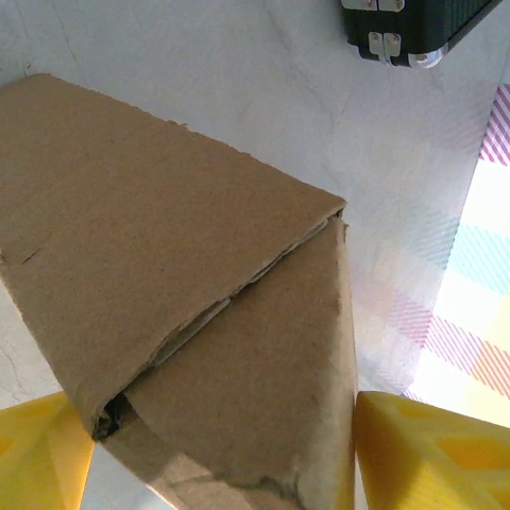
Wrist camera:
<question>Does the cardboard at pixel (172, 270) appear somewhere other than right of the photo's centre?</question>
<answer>Yes</answer>
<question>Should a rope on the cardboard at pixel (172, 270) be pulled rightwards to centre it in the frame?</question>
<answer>Yes</answer>
